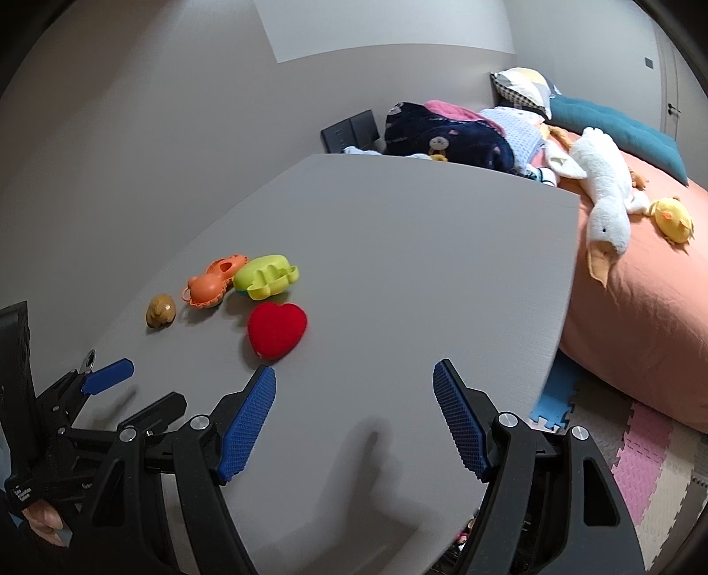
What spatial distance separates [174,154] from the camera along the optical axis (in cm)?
31.3

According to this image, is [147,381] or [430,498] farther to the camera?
[147,381]

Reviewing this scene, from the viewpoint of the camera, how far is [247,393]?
91 millimetres

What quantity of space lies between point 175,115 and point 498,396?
1.702 ft

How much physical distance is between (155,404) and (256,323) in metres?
0.097

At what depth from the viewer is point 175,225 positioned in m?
0.366

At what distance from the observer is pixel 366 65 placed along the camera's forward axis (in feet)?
1.612

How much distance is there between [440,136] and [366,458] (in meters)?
0.571

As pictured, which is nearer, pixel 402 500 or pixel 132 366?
pixel 402 500

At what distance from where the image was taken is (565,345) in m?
0.675

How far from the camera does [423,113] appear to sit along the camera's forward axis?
0.507 metres

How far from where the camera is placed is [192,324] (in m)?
0.250

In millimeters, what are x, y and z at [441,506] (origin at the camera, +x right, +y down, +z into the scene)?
(46, 110, 107)

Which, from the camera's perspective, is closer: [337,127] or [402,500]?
[402,500]

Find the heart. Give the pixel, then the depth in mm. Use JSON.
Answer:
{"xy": [277, 330], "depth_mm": 184}

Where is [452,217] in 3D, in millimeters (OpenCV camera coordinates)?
(99, -82, 255)

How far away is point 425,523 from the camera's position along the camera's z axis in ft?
0.335

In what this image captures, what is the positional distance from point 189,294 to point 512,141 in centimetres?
88.5
